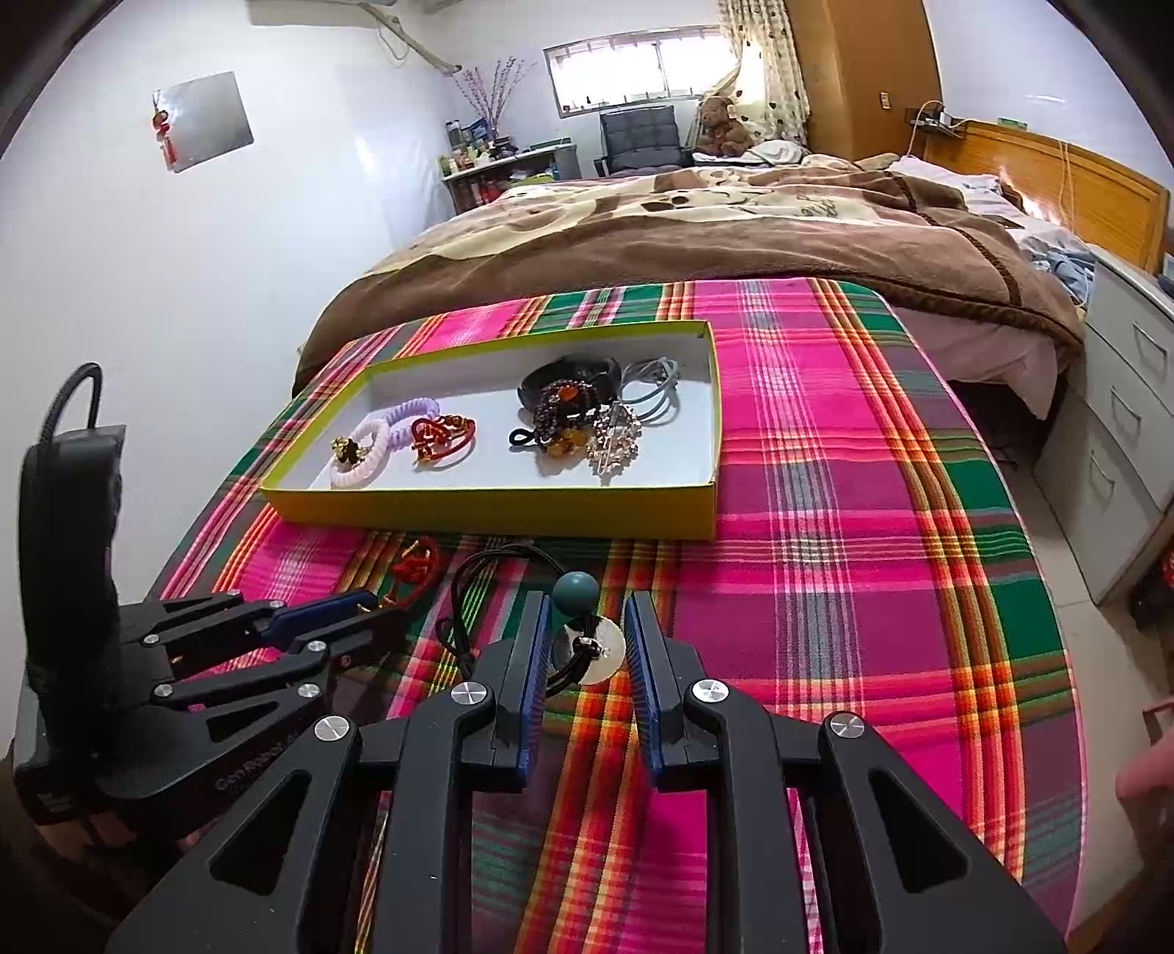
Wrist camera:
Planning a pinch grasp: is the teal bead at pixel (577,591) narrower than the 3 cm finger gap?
Yes.

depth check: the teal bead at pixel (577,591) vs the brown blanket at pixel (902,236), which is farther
The brown blanket.

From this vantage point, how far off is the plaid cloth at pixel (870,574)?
15.7 cm.

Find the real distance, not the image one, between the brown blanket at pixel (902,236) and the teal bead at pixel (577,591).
91.7 cm.

